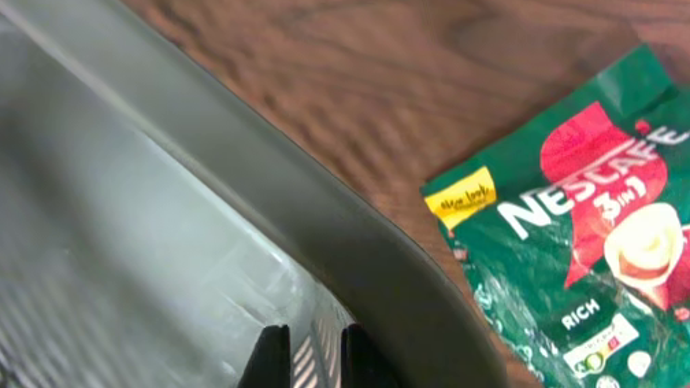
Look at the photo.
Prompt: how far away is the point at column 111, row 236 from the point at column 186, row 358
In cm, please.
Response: 10.4cm.

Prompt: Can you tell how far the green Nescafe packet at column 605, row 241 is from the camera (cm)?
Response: 29.2cm.

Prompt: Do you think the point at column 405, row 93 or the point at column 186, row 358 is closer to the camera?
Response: The point at column 186, row 358.

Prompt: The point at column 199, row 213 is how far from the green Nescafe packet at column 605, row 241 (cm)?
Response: 27.4cm.

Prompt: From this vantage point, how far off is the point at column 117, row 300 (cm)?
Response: 31.7cm.

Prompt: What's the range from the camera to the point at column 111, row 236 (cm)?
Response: 31.7cm.

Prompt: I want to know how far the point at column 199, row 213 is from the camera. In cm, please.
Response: 31.4cm.

